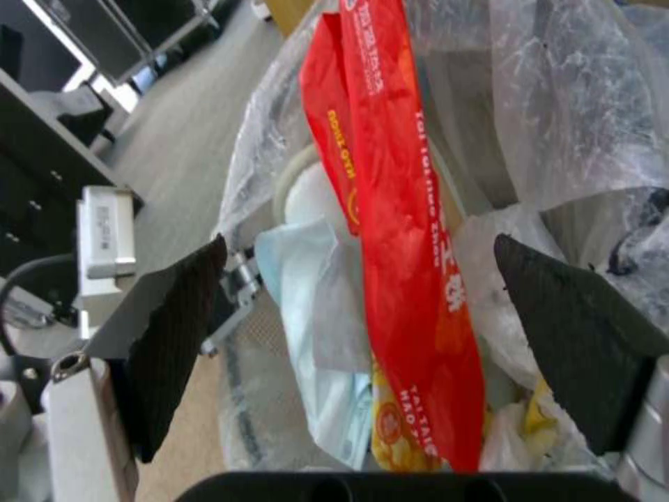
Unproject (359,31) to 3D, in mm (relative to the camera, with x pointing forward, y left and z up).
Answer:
(173, -12, 84)

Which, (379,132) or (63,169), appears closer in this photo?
(379,132)

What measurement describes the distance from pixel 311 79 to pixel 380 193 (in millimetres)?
73

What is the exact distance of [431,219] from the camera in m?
0.167

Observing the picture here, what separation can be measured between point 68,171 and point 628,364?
1.683 metres

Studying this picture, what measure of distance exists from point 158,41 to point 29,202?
4.423ft

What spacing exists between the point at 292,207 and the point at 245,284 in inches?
1.93

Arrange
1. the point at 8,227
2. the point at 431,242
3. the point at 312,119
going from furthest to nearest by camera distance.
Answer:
the point at 8,227
the point at 312,119
the point at 431,242

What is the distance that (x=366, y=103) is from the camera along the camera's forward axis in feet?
0.574

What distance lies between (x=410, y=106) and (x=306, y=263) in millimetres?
90

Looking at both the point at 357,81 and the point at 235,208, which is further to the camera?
the point at 235,208

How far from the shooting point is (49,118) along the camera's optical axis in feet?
4.143

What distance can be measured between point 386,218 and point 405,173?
0.019 m

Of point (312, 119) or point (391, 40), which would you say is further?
point (312, 119)

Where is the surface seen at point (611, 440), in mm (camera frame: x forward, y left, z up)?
(76, -62, -32)

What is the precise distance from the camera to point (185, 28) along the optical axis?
6.682 ft

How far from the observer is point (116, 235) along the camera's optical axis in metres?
0.209

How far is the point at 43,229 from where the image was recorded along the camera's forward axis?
1.256 m

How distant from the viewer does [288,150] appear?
0.766 ft

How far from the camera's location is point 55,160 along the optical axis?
1280mm

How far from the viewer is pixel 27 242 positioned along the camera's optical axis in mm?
1223

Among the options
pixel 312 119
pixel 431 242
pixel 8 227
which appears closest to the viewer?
pixel 431 242

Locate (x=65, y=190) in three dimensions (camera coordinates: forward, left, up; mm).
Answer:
(1305, 1055, 177)
